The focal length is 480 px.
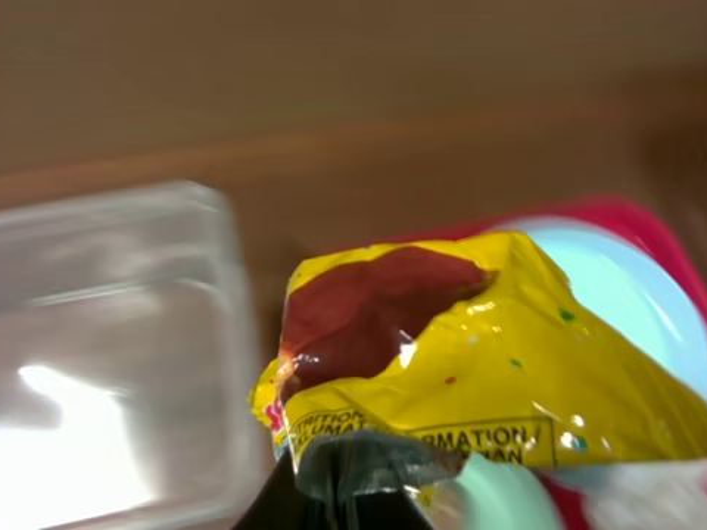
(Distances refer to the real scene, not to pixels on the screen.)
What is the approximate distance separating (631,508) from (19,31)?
0.463 m

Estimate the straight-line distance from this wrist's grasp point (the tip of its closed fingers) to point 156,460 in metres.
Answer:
0.265

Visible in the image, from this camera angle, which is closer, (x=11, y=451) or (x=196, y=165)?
(x=11, y=451)

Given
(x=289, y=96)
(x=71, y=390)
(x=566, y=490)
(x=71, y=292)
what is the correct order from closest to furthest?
(x=566, y=490), (x=71, y=390), (x=71, y=292), (x=289, y=96)

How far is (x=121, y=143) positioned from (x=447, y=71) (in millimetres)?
284

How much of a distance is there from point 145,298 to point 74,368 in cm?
6.8

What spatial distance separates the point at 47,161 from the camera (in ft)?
1.312

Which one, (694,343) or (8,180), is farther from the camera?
(8,180)

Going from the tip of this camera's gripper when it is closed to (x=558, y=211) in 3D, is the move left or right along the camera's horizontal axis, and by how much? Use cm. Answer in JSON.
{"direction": "right", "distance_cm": 16.7}

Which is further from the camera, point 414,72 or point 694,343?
point 414,72

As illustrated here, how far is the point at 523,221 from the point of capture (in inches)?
14.83

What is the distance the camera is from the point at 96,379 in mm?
329

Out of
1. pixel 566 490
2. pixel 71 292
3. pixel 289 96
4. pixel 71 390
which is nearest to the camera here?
pixel 566 490

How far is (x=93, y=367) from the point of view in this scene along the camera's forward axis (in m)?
0.332

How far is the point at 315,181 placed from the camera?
40.2cm

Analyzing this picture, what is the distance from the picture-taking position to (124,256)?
0.327 m

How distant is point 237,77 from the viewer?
36.6cm

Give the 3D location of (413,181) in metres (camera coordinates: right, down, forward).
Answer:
(0.050, -0.070, 0.404)

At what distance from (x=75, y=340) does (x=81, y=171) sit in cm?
15.2

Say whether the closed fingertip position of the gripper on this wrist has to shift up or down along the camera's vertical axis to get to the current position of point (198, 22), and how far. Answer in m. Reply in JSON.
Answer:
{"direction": "up", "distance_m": 0.198}

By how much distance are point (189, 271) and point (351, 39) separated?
0.214m

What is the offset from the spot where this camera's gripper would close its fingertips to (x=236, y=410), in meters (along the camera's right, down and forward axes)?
(-0.076, 0.065, 0.228)

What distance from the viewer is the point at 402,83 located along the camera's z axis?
0.408 m

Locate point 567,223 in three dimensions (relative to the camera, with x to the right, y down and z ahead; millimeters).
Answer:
(163, -32, 367)

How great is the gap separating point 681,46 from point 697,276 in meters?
0.229

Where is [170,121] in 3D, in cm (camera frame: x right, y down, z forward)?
(-15.2, -11.9, 39.0)

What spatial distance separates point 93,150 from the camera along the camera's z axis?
0.402 metres
